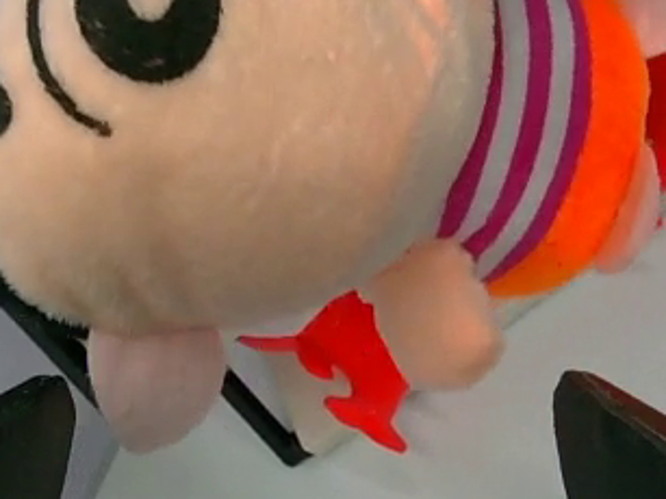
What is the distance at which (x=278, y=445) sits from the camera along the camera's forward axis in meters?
0.690

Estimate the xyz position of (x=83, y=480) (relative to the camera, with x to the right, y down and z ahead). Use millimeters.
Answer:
(-248, 229, 823)

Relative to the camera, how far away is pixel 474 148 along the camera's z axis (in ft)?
0.512

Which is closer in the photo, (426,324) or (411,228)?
(411,228)

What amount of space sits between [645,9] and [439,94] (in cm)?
7.6

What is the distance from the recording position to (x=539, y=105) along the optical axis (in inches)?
6.28

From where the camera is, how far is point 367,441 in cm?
68.2

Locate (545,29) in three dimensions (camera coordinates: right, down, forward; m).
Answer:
(0.039, -0.041, 0.160)

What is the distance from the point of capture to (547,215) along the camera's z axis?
0.551 feet

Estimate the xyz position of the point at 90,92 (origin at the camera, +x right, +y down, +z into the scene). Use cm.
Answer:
(-3.2, -2.1, 11.2)

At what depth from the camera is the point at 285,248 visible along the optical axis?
0.407 ft

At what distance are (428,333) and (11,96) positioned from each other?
8.9 cm

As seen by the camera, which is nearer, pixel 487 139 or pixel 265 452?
pixel 487 139

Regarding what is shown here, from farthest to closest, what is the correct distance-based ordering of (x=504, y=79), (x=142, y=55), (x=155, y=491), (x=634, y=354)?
1. (x=155, y=491)
2. (x=634, y=354)
3. (x=504, y=79)
4. (x=142, y=55)

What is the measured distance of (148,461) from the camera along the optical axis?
0.799m

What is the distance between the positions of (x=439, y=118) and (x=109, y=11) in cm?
5.1

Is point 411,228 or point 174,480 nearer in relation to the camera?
point 411,228

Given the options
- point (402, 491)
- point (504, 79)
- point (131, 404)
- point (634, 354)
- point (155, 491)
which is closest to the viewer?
point (131, 404)

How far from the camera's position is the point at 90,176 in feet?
0.371

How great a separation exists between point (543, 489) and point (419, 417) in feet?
0.371

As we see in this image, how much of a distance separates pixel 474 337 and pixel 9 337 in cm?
65.5

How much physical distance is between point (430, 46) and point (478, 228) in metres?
0.046

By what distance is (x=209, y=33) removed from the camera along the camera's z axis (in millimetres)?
115
